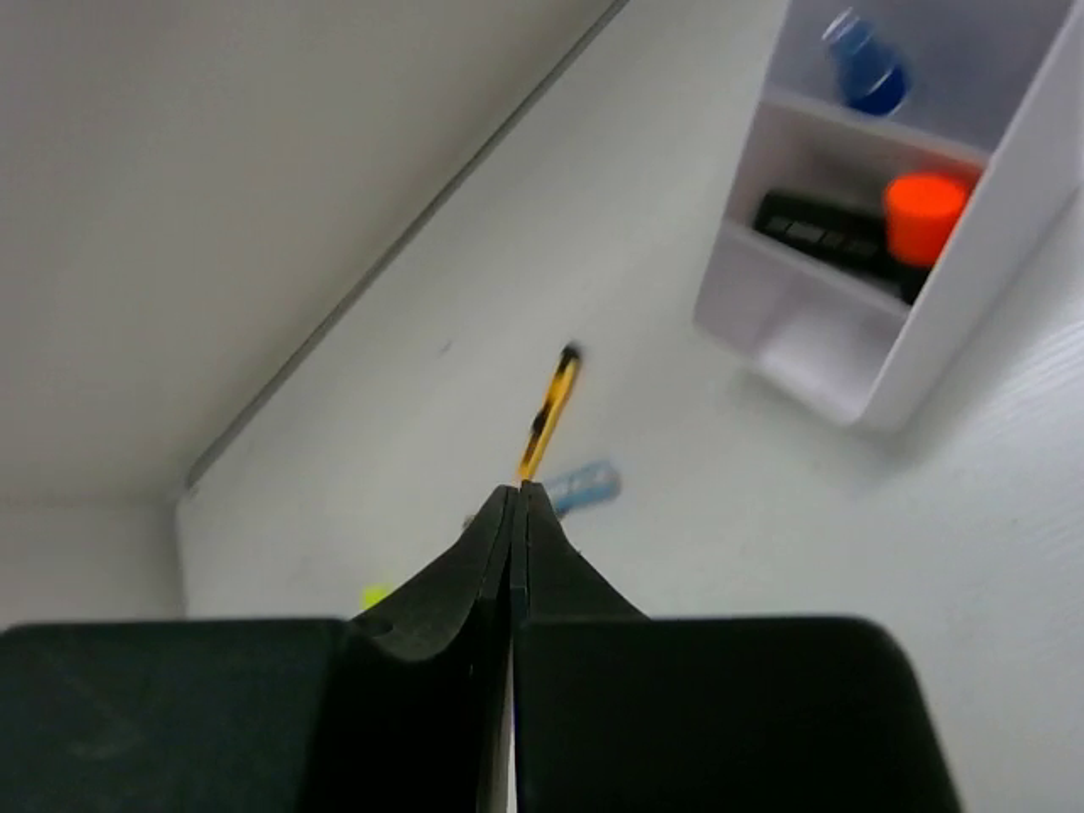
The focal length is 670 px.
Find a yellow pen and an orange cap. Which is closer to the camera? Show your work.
Yellow pen: at (563, 381), depth ≈ 45.1 cm
Orange cap: at (923, 204), depth ≈ 22.7 cm
Comparison: 22.7 < 45.1
Answer: orange cap
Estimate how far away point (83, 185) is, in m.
0.469
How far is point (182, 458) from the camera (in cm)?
81.2
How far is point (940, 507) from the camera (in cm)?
30.6
